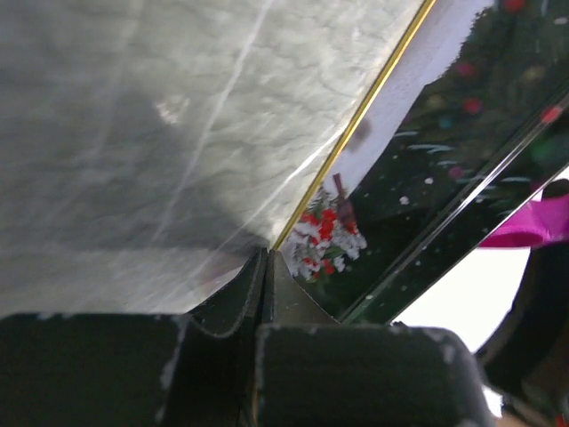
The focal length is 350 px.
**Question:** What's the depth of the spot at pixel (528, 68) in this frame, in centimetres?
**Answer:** The range from the camera to the spot at pixel (528, 68) is 8.6 centimetres.

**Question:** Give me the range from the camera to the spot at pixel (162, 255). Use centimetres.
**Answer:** Looking through the camera, the spot at pixel (162, 255) is about 10.3 centimetres away.

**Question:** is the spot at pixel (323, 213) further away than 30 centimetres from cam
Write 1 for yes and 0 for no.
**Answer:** 0

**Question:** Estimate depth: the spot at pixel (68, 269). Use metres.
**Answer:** The camera is separated from the spot at pixel (68, 269) by 0.081 metres.

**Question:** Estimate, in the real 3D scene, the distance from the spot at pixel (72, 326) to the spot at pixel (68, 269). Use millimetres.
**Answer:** The straight-line distance between the spot at pixel (72, 326) and the spot at pixel (68, 269) is 56 millimetres.

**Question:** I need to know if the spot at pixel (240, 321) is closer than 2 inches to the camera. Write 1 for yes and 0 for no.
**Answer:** 0

